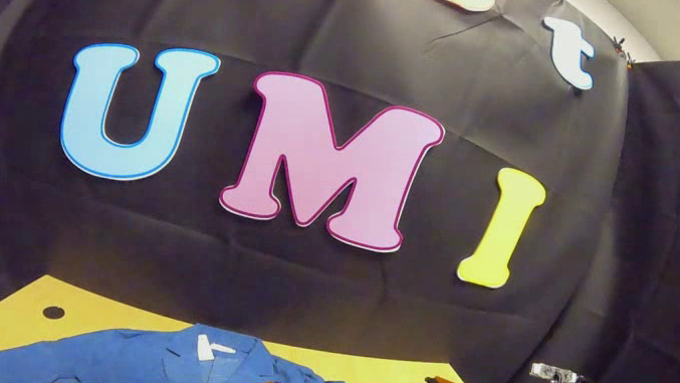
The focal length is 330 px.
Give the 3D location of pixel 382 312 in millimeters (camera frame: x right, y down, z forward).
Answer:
(89, 285, 625)

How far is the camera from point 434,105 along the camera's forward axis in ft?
1.83

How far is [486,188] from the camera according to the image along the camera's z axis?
23.68 inches

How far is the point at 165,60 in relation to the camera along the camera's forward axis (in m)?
0.46

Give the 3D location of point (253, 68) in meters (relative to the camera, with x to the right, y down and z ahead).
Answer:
(-0.143, -0.239, 0.494)

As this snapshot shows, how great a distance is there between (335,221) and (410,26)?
441mm

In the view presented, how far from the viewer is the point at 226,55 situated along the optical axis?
0.48 metres

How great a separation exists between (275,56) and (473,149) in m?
0.41

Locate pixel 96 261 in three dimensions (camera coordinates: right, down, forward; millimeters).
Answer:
(-502, 135, 507)

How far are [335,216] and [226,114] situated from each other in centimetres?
27.8

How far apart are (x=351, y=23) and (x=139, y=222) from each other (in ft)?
1.81

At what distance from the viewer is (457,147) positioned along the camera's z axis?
0.58 m

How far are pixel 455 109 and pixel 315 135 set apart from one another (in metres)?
0.27

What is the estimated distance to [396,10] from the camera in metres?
0.51

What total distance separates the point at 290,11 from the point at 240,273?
55.4 centimetres

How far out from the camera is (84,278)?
506 millimetres

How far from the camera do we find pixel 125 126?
1.522 feet

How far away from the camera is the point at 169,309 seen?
0.56 metres
